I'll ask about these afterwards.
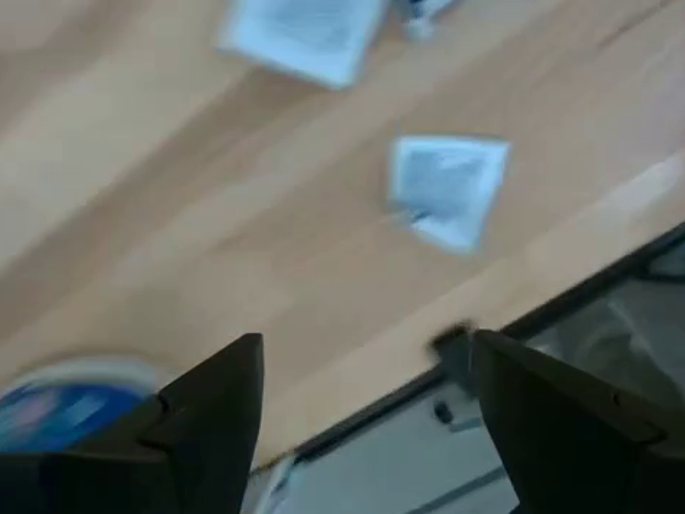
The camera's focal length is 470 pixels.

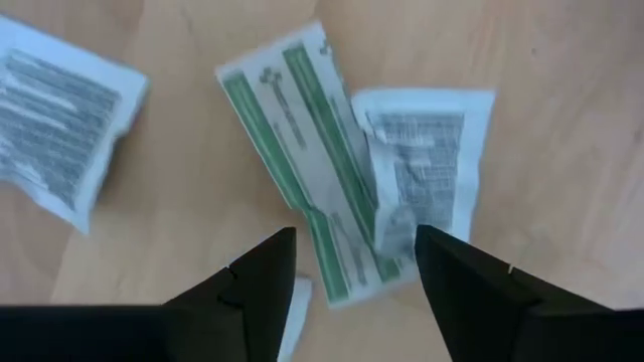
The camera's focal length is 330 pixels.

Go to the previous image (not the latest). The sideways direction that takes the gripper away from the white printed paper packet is left.
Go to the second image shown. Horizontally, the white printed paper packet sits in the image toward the left.
